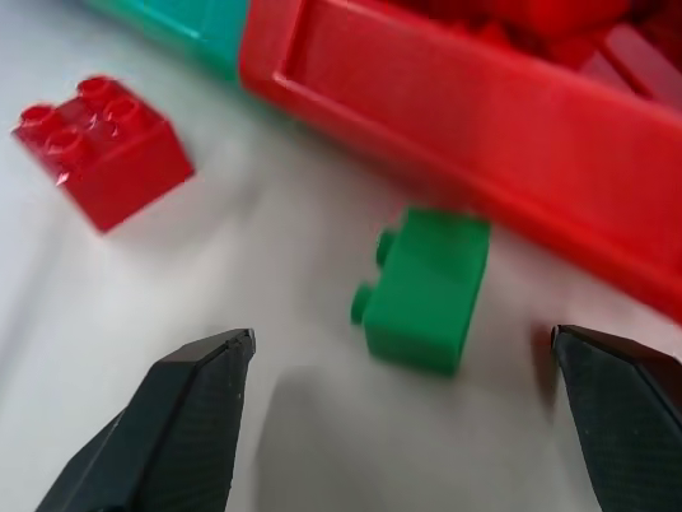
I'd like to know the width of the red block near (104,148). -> 29 mm
